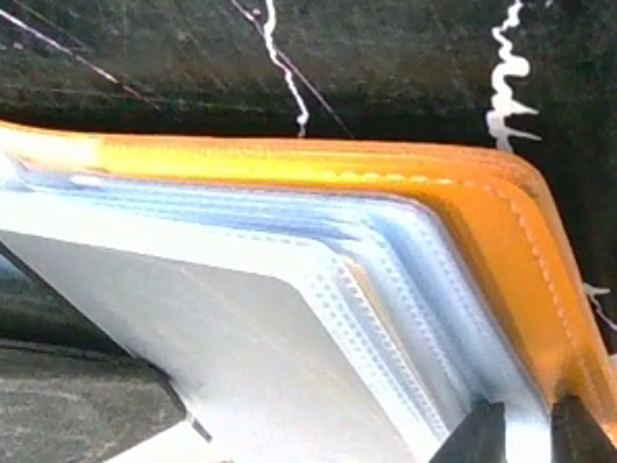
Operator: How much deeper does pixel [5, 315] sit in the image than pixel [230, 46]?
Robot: 5.2 cm
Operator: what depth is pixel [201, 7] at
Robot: 10.4 cm
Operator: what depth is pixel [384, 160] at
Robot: 10.1 cm
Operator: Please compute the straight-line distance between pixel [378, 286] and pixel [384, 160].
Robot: 1.9 cm
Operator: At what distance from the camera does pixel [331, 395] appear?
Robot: 14.6 cm
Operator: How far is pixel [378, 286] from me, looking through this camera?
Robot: 11.3 cm
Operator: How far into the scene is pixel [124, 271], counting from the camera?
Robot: 13.6 cm
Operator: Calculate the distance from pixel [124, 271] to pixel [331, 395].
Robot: 3.6 cm
